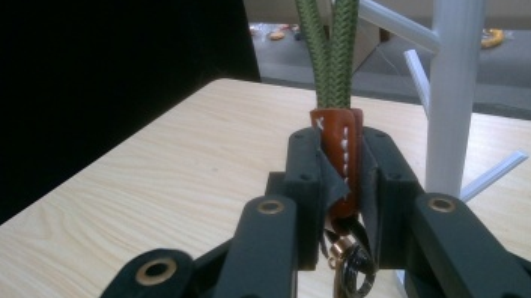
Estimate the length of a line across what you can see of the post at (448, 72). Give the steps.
True size ≈ 1.9 cm
Endpoints: (431, 72), (476, 74)
Apparent size = √((476 - 431)² + (74 - 72)²) = 45 px
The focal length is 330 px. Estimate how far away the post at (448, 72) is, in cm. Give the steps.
Depth = focal length · true size / apparent size = 330 · 1.9 / 45 = 13.9 cm
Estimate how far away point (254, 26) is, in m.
2.706
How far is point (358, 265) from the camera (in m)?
0.083
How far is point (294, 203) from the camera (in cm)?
7.2
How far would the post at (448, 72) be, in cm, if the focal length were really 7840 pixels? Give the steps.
Depth = focal length · true size / apparent size = 7840 · 1.9 / 45 = 331.0 cm
